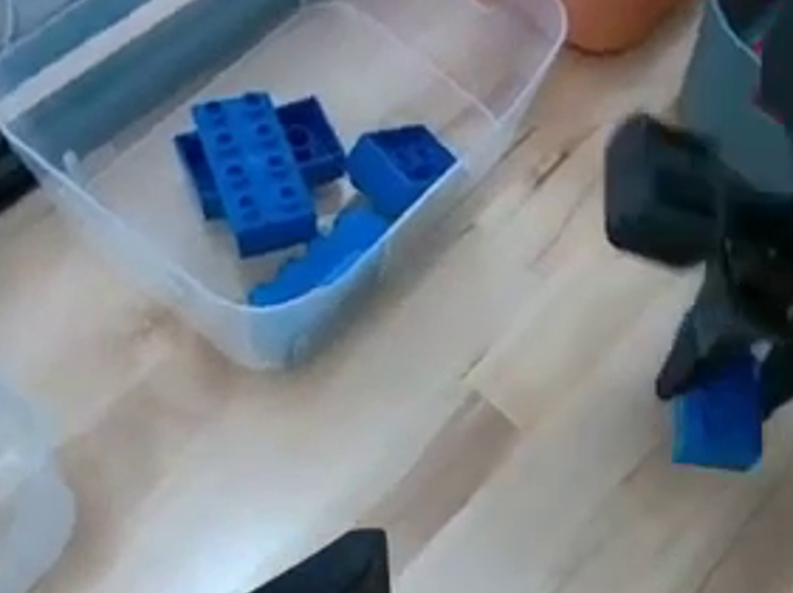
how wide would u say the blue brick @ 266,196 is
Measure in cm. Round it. 3 centimeters
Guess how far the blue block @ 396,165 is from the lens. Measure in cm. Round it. 40 centimeters
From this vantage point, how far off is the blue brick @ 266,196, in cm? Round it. 36 centimeters
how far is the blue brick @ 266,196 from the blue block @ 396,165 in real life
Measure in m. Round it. 0.06 meters
